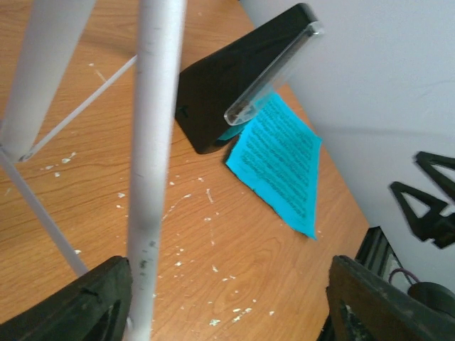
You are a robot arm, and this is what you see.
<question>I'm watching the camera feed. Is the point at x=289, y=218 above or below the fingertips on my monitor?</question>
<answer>above</answer>
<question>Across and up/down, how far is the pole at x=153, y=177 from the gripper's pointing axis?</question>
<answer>left 1.0 inches / up 1.2 inches</answer>
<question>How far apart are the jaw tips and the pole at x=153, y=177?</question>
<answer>1.6 inches</answer>
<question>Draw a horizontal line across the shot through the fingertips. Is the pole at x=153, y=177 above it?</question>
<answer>yes</answer>
